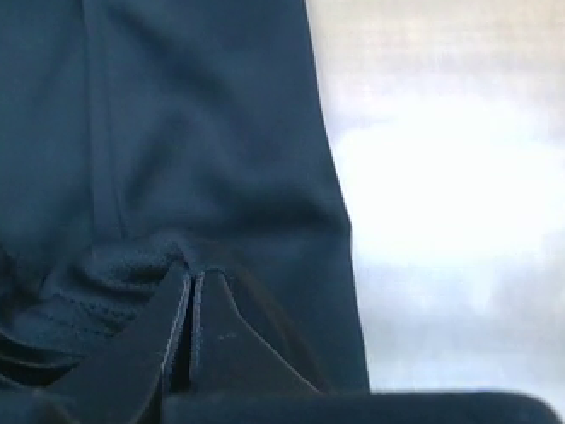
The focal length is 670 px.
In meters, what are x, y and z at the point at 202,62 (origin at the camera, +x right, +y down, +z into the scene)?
(-0.028, -0.052, 0.229)

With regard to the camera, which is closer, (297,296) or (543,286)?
(297,296)

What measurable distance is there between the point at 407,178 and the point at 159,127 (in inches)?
3.51

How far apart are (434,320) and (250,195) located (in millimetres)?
79

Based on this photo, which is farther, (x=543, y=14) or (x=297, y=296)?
(x=543, y=14)

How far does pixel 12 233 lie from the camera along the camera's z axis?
8.22 inches

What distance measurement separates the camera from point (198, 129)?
0.737 feet

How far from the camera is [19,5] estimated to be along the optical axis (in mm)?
227

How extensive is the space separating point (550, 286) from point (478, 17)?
0.100m

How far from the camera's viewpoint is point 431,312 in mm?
240

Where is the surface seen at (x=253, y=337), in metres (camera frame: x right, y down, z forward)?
(-0.005, 0.019, 0.101)

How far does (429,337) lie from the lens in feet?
0.785

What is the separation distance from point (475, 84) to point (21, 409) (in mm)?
235

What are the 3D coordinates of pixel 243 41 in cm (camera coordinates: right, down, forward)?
(-1.4, -5.9, 23.2)

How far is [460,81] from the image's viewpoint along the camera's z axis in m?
0.247

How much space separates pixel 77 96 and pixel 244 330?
5.89 inches

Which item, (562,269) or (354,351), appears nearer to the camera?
(354,351)

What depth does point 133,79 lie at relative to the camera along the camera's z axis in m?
0.225

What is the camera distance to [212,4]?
23.3 centimetres

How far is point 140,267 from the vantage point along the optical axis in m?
0.182

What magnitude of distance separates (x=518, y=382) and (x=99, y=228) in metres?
0.153
